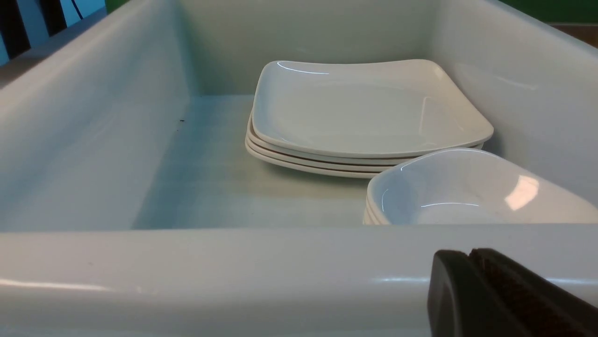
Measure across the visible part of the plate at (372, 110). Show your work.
True size ≈ 23.4 cm
Edges: (253, 110), (475, 108)
Size in pixels = √((475 - 253)² + (110 - 108)²) = 222 px
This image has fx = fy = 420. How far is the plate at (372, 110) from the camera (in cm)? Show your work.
Distance = focal length × true size / size in pixels = 420 × 23.4 / 222 = 44.3 cm
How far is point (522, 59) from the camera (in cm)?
37.7
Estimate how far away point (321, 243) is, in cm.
13.7
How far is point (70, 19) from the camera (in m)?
1.044
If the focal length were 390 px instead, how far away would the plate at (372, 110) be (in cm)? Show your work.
Distance = focal length × true size / size in pixels = 390 × 23.4 / 222 = 41.1 cm
